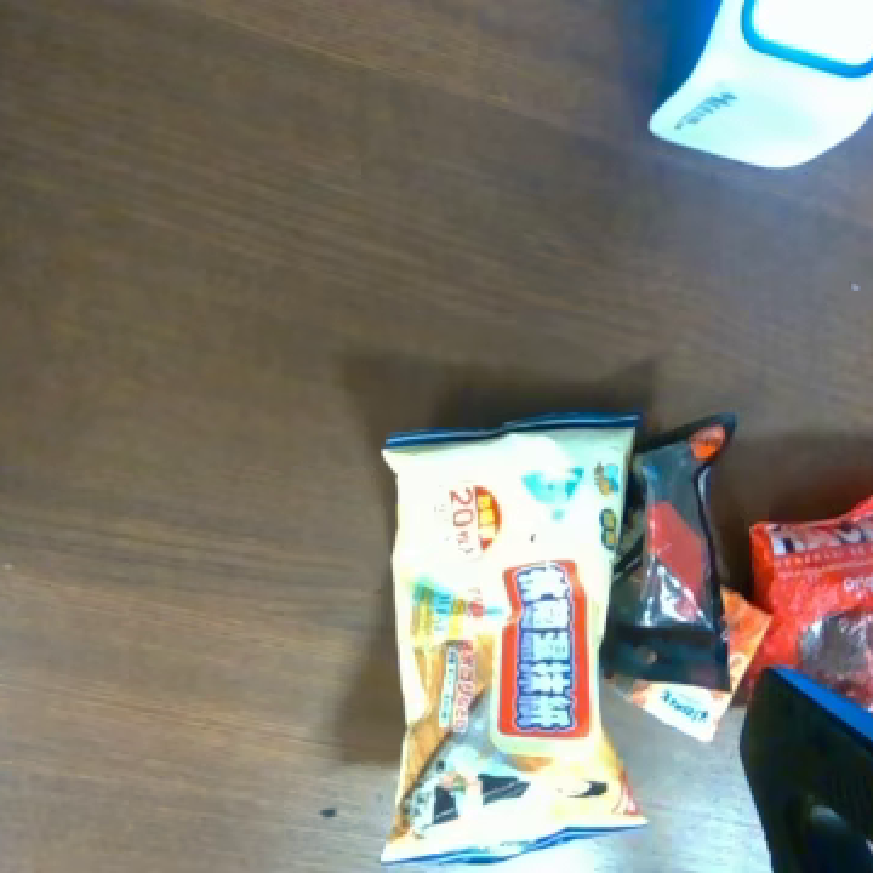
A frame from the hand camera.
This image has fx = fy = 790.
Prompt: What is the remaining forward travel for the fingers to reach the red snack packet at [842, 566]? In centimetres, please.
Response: 26.0

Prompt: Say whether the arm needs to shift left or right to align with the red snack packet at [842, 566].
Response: right

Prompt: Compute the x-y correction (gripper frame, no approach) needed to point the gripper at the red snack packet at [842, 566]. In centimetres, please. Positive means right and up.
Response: [24.5, -16.2]

